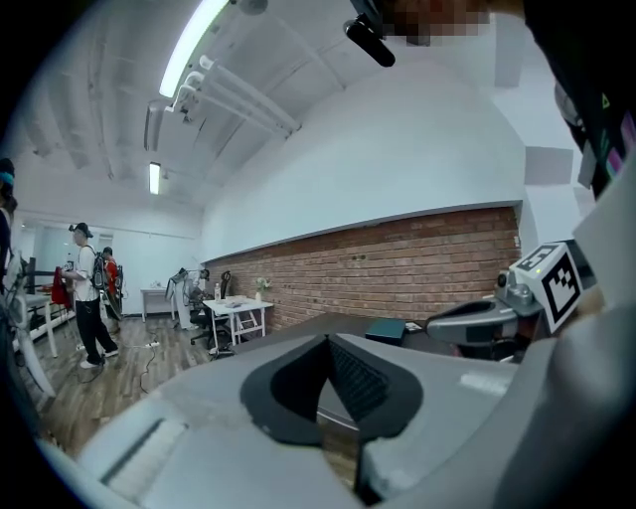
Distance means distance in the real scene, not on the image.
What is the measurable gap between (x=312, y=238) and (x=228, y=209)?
1989 millimetres

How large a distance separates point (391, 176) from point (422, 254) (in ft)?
1.749

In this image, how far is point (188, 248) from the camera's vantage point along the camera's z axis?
308.6 cm

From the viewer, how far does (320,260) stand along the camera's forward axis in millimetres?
1274

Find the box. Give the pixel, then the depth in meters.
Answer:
[387,329], 0.601 meters

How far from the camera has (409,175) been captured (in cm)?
76.1

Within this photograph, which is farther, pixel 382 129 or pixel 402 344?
pixel 382 129

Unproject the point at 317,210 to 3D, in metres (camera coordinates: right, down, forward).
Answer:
(-0.026, -0.375, 1.163)

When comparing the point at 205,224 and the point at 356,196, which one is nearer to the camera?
the point at 356,196

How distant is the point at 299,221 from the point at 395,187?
792 millimetres

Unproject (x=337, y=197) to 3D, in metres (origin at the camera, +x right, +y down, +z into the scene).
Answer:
(0.123, -0.444, 1.059)

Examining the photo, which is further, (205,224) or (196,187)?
(205,224)

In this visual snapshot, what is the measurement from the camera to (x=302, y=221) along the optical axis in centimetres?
125.1

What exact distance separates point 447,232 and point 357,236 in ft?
1.988

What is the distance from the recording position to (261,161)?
5.950ft

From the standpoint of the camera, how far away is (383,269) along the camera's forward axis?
3.170 feet

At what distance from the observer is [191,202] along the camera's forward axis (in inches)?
124.10

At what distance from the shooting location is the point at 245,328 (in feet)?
4.828
